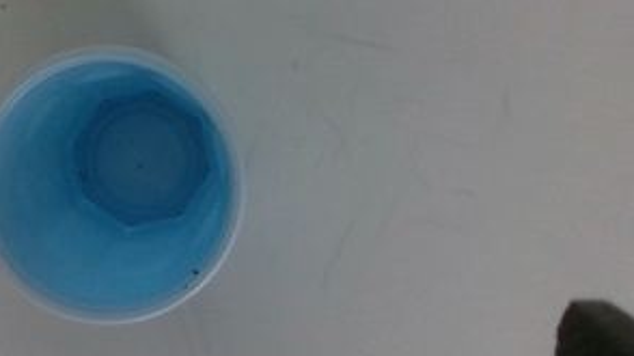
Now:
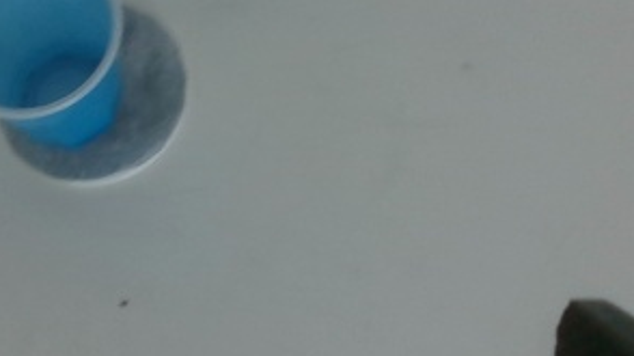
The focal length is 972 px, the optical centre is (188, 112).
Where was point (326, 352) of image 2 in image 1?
out of view
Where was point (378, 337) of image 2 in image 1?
out of view
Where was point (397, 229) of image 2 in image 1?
out of view
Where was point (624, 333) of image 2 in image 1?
on the gripper
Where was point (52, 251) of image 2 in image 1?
out of view
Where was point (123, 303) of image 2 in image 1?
out of view
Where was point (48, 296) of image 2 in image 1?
out of view
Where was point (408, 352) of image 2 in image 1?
out of view
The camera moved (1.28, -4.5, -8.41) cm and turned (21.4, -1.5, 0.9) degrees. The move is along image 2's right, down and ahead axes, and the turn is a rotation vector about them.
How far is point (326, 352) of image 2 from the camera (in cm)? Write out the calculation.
Match in image 1: out of view, so can't triangulate
Depth by eye: about 40.0 cm
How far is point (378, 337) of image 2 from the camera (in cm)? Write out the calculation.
Match in image 1: out of view, so can't triangulate
Depth by eye: about 40.0 cm
